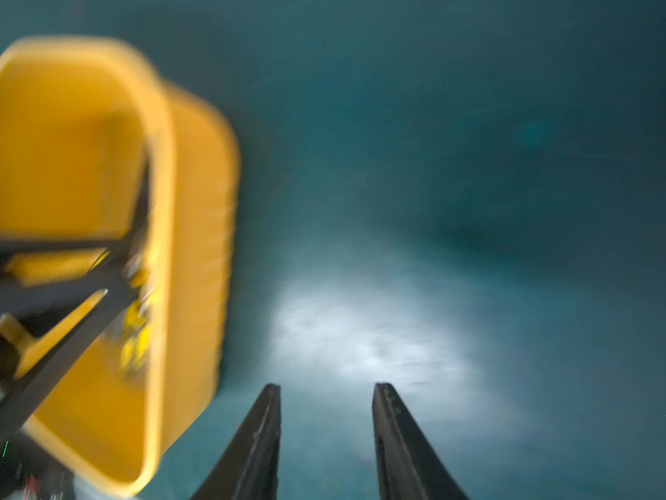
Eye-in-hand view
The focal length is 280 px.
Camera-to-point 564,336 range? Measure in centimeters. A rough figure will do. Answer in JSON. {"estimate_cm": 15}
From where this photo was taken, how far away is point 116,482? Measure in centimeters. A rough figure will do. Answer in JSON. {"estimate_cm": 16}
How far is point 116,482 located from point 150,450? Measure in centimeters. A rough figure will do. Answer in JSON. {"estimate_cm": 4}
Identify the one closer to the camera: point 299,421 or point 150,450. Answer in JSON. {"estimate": "point 150,450"}
